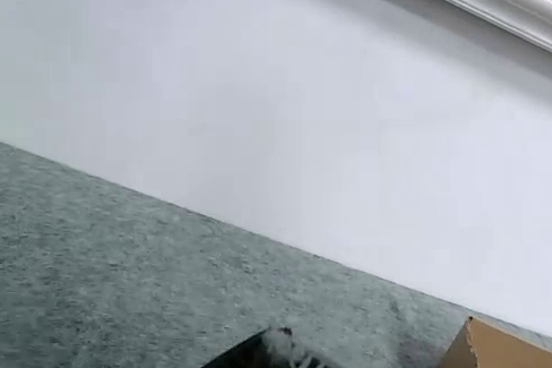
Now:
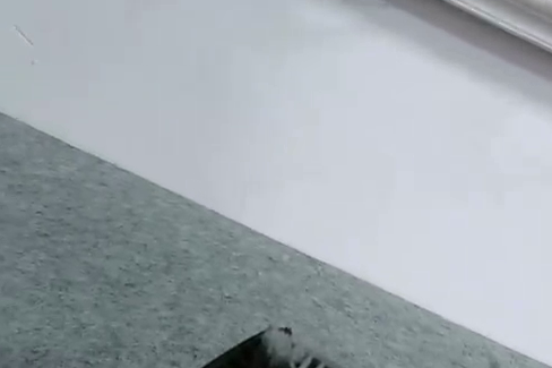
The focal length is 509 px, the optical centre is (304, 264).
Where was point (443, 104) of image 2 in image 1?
[322, 47]
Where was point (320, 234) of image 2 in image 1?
[212, 192]
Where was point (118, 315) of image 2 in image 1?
out of view
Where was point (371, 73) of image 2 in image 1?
[245, 15]
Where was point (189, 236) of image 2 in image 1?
[65, 204]
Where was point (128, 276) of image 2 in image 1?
out of view
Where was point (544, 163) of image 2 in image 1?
[424, 103]
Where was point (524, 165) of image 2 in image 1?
[406, 107]
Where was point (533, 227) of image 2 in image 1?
[419, 168]
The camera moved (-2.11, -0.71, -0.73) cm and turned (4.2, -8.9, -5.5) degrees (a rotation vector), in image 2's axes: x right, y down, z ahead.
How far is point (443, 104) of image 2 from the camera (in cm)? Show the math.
Match in image 1: (322, 47)
Lens distortion: small
With the camera's turn undone = (322, 47) rotated by (-4.2, 8.9, 5.5) degrees = (420, 92)
Shift in x = 420 − 443 = -23 px
Pixels from centre = 420 − 304 = 116 px
Depth = (focal length × move right − pixels from centre × move ahead) ÷ shift = (509 × (-2.11) − 116 × (-0.73)) ÷ (-23) = (-1073.99 − (-84.68)) ÷ (-23) = -989.31 ÷ (-23) = 43.0 cm
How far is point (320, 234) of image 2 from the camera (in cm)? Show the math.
Match in image 1: (212, 192)
Lens distortion: small
With the camera's turn undone = (212, 192) rotated by (-4.2, 8.9, 5.5) degrees = (298, 226)
Shift in x = 298 − 320 = -22 px
Pixels from centre = 298 − 304 = -6 px
Depth = (focal length × move right − pixels from centre × move ahead) ÷ shift = (509 × (-2.11) − (-6) × (-0.73)) ÷ (-22) = (-1073.99 − 4.38) ÷ (-22) = -1078.37 ÷ (-22) = 49.0 cm
